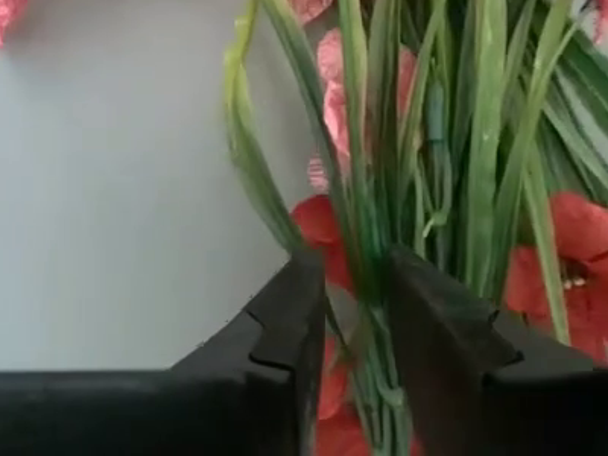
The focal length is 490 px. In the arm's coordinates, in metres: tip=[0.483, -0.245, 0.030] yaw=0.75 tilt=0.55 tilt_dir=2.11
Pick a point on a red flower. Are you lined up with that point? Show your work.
Red flower: at (312, 213)
Going straight down, the gripper lands at: (348, 267)
Error right in the picture ≈ -0.007 m
Error up in the picture ≈ 0.013 m
Picture right, in the arm's axes = (cos(yaw), sin(yaw)) = (cos(0.75), sin(0.75)) = (0.732, 0.682)
Picture up, in the arm's axes = (-sin(yaw), cos(yaw)) = (-0.682, 0.732)
Move = error right × picture right + error up × picture up = -0.007 × (0.732, 0.682) + 0.013 × (-0.682, 0.732) = (-0.014, 0.005) m
New position = tip + move = (0.483, -0.245) + (-0.014, 0.005) = (0.469, -0.240) m
Length of the move = √((-0.014)² + 0.005²) = 0.015 m
Lined up (within 0.02 m)? 0.015 < 0.02, so yes
